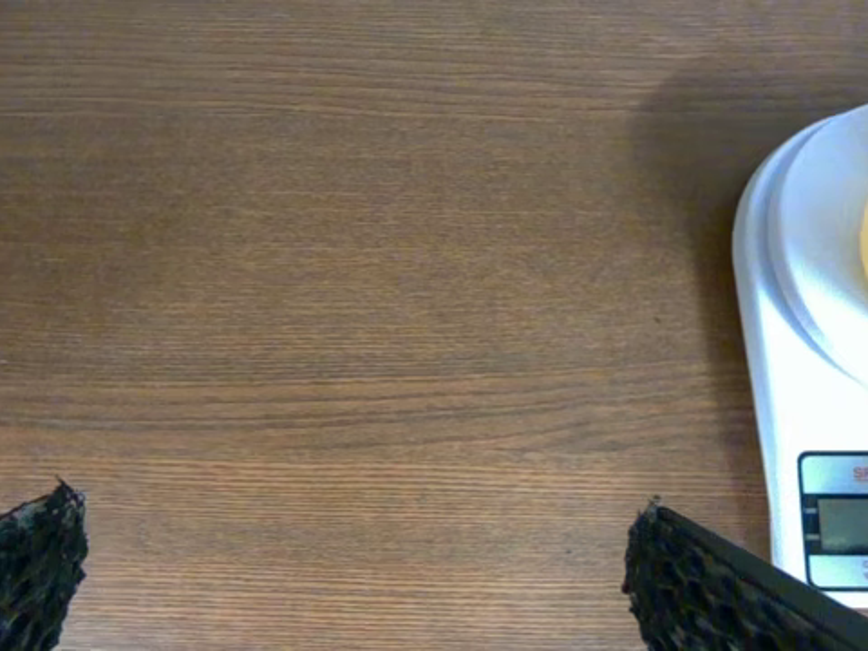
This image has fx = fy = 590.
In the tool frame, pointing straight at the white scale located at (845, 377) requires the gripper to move down.
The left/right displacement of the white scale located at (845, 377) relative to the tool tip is 20 centimetres right.
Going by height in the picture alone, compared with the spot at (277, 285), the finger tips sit lower.
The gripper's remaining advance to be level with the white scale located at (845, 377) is 14 centimetres.
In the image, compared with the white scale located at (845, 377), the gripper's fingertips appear lower.
